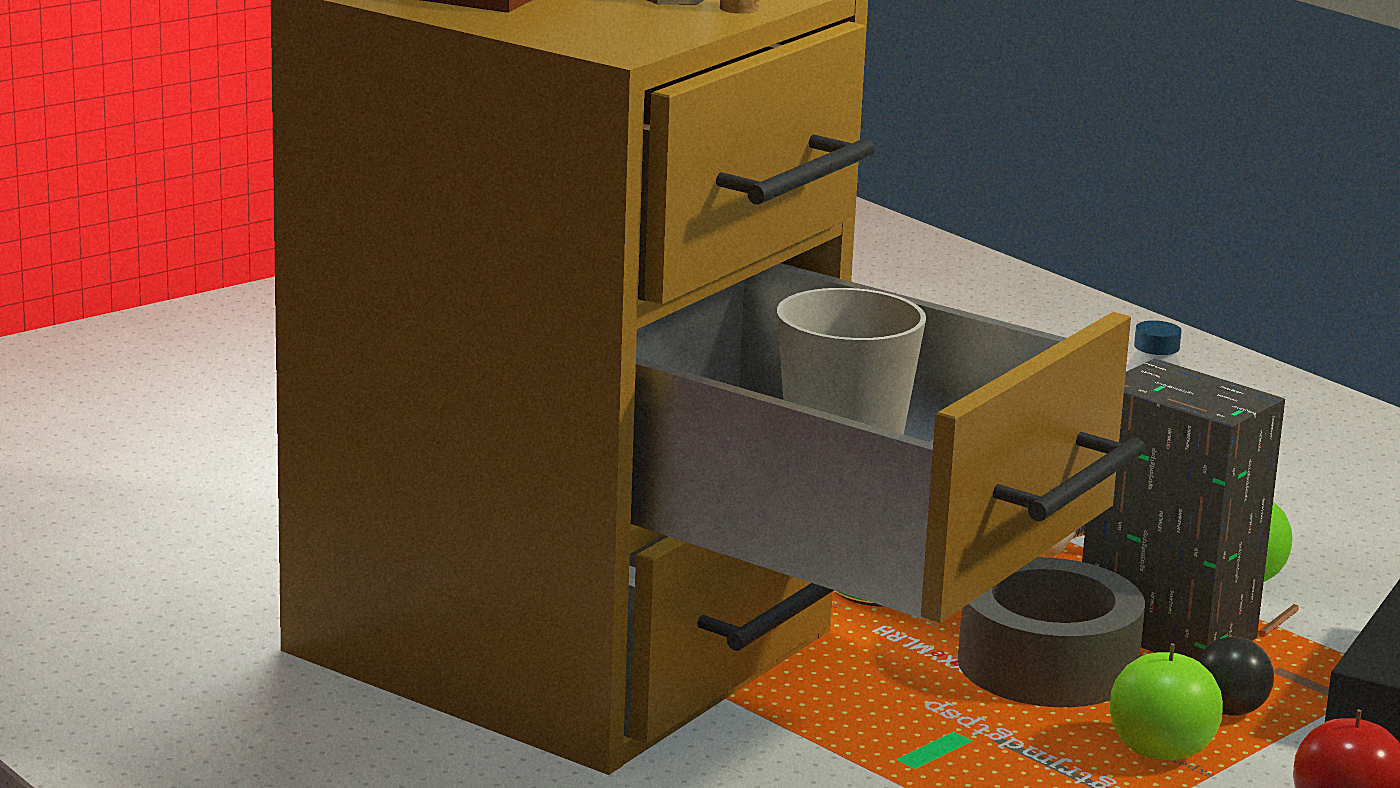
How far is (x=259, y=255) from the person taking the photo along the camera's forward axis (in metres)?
2.465

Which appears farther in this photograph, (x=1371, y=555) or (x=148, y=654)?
(x=1371, y=555)

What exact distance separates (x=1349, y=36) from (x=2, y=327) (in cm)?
519.3

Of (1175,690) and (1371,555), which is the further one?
(1371,555)

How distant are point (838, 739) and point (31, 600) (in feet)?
1.725

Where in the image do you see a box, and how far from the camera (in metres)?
[1192,505], 1.850 metres

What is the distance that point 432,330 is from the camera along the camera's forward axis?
1706mm

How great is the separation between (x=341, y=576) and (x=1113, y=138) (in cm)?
456.6

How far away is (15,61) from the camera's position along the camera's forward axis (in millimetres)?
2265

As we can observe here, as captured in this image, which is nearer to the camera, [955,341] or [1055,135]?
[955,341]

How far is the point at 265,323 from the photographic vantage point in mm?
2380

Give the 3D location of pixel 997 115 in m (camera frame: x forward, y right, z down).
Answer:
(6.324, 0.623, -0.583)

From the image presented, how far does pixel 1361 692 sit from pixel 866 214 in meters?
1.002

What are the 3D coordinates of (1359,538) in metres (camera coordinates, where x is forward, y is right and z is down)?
(2.075, 0.453, 0.099)

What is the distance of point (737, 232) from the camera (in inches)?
66.06

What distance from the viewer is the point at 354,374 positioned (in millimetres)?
1751

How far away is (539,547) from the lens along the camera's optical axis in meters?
1.707

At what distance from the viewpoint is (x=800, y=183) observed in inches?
65.06
